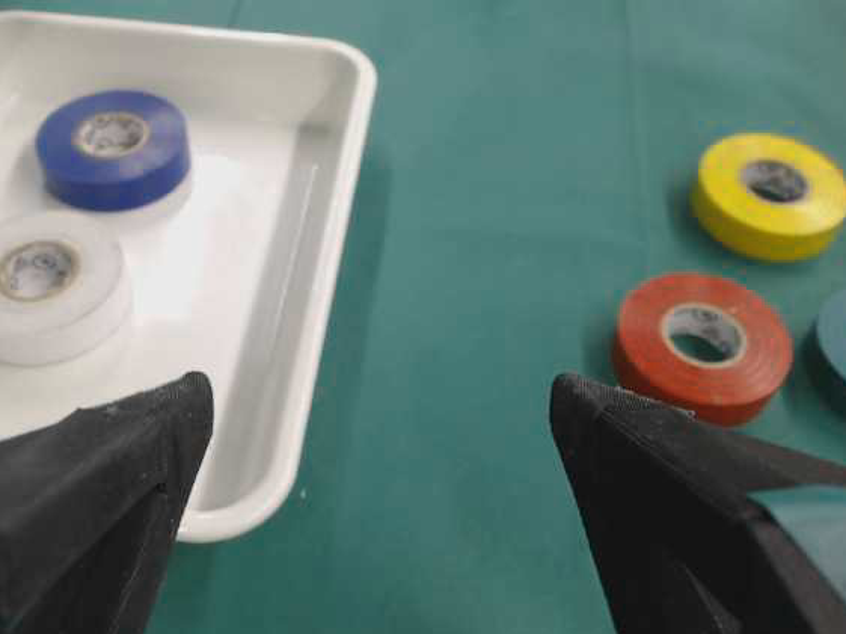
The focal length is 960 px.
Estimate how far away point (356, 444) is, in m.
0.400
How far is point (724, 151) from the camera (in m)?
0.494
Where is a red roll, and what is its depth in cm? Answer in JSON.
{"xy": [649, 340], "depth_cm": 41.5}
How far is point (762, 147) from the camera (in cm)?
49.8
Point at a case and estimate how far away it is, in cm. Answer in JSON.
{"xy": [326, 181], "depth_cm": 46.8}
